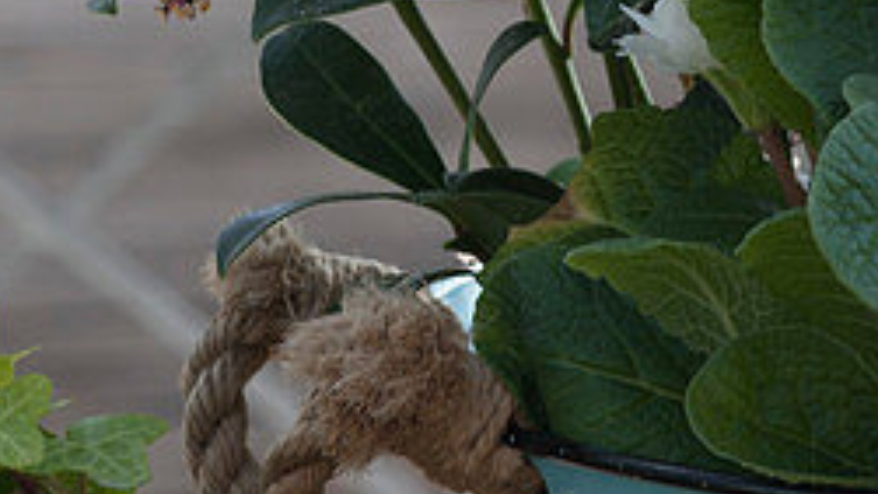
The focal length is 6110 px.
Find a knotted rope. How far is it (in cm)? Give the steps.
Position in the image: (344, 408)
Opposite edges: (194, 464), (473, 348)
Size in the image = √((473 − 194)² + (464 − 348)²) = 302 px
Real size ≈ 5.8 cm
Depth = focal length × real size ÷ size in the image = 6110 × 5.8 ÷ 302 = 117.3 cm
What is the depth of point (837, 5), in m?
1.139
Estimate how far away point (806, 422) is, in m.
1.157
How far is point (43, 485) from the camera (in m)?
1.197
